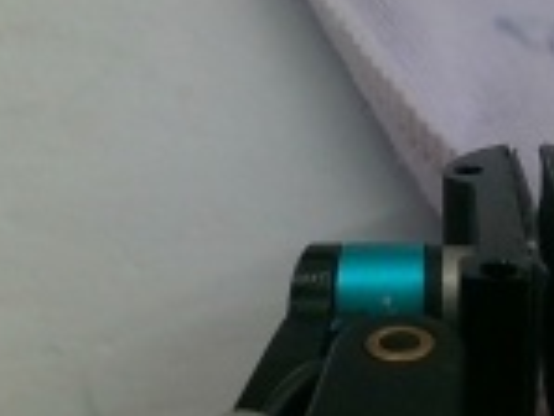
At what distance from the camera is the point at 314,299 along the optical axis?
0.083 m

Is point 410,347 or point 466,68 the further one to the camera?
point 466,68

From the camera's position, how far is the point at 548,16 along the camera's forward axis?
0.467 ft

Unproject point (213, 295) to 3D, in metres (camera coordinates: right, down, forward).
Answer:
(-0.008, 0.012, 0.120)

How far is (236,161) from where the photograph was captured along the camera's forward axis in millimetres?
131

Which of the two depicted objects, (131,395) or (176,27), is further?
(176,27)

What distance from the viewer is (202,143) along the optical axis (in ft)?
0.437

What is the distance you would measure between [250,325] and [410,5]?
2.47 inches

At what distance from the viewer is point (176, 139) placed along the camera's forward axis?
134 millimetres

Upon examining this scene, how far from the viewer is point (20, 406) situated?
11.3 cm

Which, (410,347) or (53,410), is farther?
(53,410)

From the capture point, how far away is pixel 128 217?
127mm

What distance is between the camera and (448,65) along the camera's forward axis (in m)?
0.130

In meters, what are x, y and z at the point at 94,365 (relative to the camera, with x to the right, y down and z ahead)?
(-0.023, 0.021, 0.115)

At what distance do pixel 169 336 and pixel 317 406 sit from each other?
0.056 meters

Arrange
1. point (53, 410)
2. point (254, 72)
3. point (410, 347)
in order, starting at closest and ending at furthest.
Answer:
1. point (410, 347)
2. point (53, 410)
3. point (254, 72)

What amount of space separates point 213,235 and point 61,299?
2.2 cm

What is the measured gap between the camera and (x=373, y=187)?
12.7cm

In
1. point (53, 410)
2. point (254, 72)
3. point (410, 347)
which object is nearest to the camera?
point (410, 347)

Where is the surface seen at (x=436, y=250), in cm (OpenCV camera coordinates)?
(1.7, 0.5, 8.4)

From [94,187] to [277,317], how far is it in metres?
0.035

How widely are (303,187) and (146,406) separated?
3.9cm
